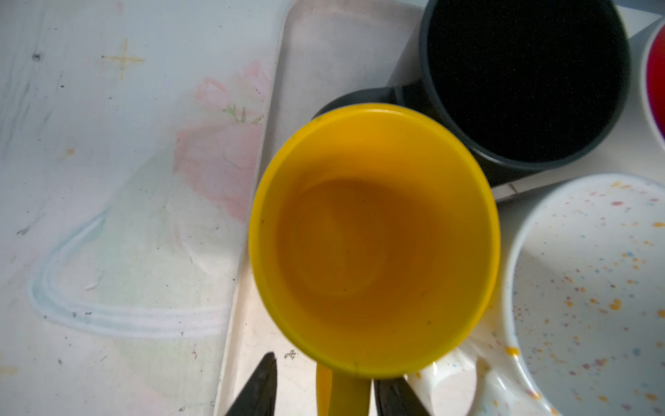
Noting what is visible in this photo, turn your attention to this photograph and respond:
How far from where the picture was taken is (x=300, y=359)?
0.164 m

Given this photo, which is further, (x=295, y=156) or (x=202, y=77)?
(x=202, y=77)

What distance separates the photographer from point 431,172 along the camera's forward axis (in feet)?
0.287

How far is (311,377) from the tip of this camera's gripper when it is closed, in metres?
0.084

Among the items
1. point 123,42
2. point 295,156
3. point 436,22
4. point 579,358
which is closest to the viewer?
point 295,156

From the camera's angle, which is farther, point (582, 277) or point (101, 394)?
point (101, 394)

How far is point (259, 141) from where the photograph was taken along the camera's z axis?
178mm

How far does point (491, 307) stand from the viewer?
84 mm

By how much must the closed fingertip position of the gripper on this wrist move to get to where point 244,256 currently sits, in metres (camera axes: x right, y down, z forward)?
(-0.057, -0.031, 0.075)

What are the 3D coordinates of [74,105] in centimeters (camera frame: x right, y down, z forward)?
(-18.4, -8.5, 17.3)

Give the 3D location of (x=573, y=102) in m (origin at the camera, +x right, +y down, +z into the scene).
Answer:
(0.105, -0.049, 0.099)

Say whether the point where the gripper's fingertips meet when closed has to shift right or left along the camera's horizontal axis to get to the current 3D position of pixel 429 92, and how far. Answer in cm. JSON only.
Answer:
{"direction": "right", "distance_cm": 3.8}

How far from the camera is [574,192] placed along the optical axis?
8.6 centimetres

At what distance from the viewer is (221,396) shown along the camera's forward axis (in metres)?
0.159

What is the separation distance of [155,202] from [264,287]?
0.153 meters

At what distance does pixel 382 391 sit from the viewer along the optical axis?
0.077 meters

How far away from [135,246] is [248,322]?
0.317ft

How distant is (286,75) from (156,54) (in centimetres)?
10.1

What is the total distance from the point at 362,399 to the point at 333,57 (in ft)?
0.681

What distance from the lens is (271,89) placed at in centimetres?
18.1

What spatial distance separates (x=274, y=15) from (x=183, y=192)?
0.151m

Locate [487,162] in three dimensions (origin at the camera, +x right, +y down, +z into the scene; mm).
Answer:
(59, -22, 84)

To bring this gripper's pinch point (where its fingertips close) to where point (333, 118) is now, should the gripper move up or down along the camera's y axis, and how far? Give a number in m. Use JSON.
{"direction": "up", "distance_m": 0.081}

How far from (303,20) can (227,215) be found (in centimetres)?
15.7

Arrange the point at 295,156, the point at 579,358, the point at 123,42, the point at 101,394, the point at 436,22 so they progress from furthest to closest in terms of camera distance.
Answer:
1. the point at 123,42
2. the point at 101,394
3. the point at 579,358
4. the point at 436,22
5. the point at 295,156

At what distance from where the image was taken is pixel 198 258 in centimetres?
16.9
